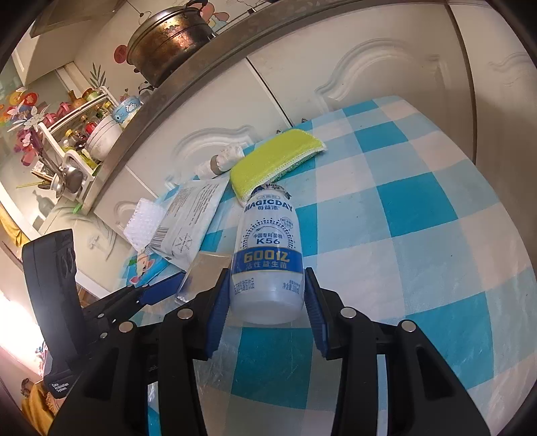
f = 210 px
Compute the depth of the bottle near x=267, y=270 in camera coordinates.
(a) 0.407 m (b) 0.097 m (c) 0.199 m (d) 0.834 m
(b) 0.097 m

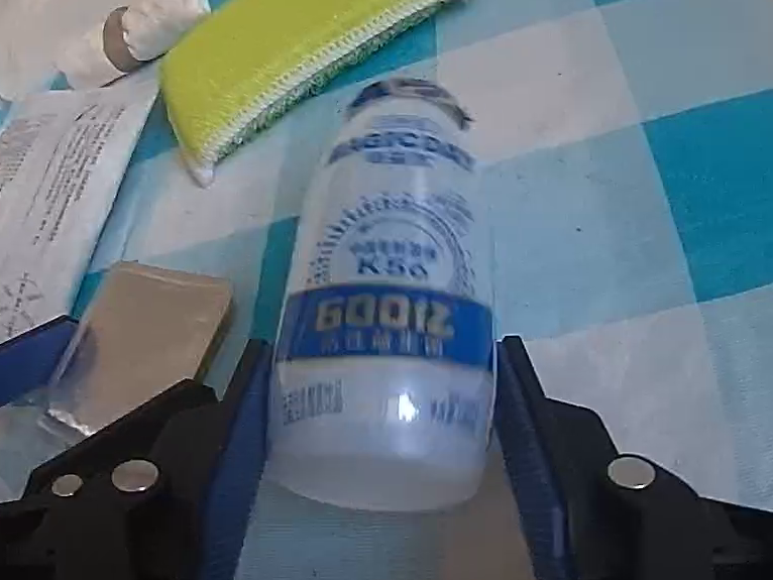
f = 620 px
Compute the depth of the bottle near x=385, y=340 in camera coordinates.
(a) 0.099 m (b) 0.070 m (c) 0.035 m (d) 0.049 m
(a) 0.099 m

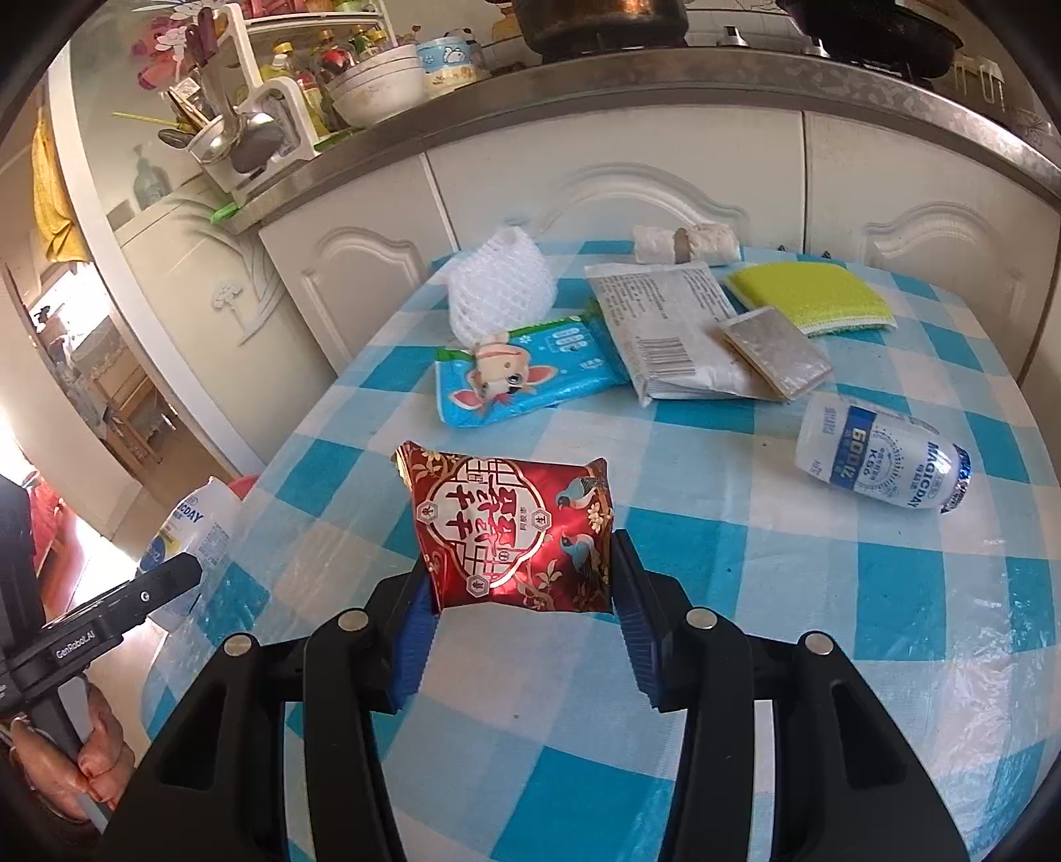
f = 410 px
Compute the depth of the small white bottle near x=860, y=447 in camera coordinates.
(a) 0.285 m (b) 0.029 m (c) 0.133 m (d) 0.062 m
(c) 0.133 m

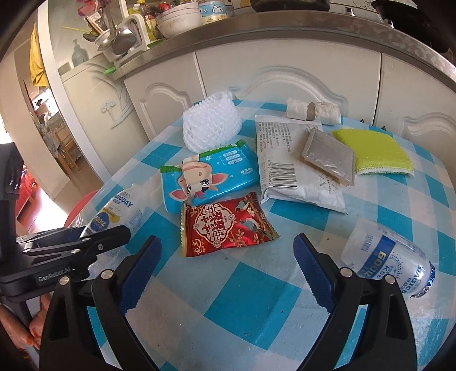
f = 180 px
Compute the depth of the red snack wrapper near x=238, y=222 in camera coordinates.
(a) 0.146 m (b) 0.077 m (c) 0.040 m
(a) 0.146 m

